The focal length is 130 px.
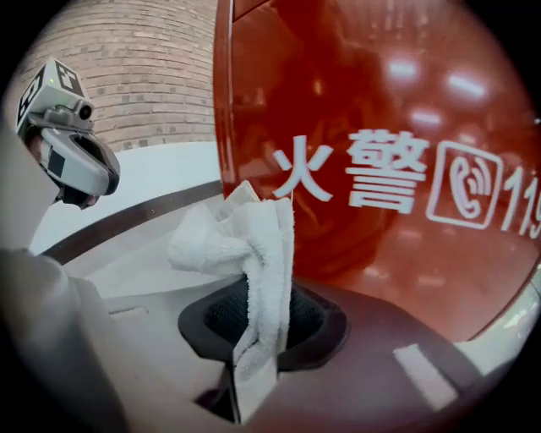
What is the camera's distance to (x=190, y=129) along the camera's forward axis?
60.5cm

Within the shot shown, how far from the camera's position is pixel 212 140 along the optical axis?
739mm

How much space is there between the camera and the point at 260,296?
0.071 m

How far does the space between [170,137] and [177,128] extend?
0.222 feet

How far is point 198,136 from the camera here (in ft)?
2.148

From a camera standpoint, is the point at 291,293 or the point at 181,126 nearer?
the point at 291,293

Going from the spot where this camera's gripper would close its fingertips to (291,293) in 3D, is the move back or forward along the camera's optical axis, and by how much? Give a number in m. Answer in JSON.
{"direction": "back", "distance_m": 0.036}

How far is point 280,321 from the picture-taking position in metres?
0.068

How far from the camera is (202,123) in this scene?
65.2 cm

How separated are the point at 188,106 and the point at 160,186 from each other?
1.625ft

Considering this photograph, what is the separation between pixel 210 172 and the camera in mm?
733

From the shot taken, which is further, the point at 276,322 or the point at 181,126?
the point at 181,126

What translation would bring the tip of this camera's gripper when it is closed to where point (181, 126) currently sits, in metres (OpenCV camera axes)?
(-0.481, -0.535, 0.449)

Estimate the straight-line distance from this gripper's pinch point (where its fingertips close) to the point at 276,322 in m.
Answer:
0.045

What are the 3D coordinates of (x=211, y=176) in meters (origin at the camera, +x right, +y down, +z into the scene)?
(-0.352, -0.223, 0.743)

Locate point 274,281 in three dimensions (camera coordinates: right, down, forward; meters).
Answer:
(0.004, 0.042, 0.072)

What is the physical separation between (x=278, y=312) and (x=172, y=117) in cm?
89.2

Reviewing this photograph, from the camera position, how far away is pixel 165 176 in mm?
526

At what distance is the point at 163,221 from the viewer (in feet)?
1.511

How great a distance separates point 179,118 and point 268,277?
2.884 feet

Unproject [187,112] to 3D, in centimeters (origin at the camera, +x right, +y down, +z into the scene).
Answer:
(-47.0, -57.7, 55.6)

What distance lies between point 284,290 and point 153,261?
33.9 centimetres

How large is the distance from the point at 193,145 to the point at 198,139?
0.192ft
